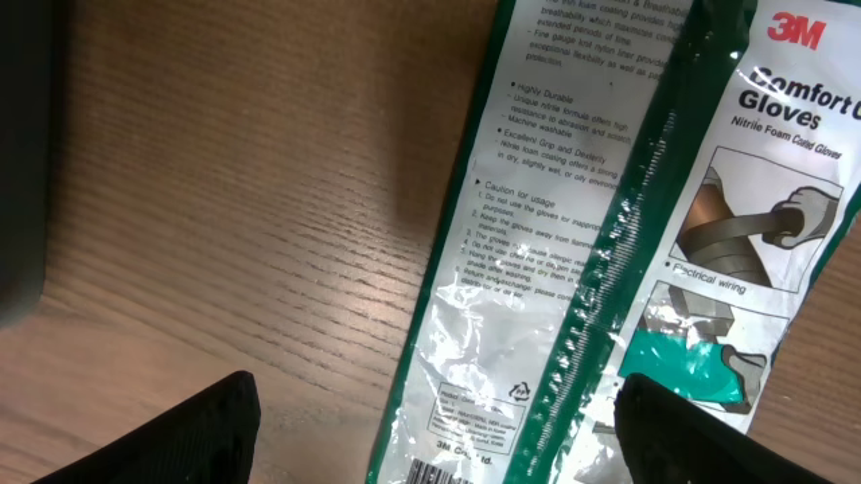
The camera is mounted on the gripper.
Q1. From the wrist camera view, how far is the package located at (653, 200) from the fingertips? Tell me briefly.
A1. approx 99 millimetres

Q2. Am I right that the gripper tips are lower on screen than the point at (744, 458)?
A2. no

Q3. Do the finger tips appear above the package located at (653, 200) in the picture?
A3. no

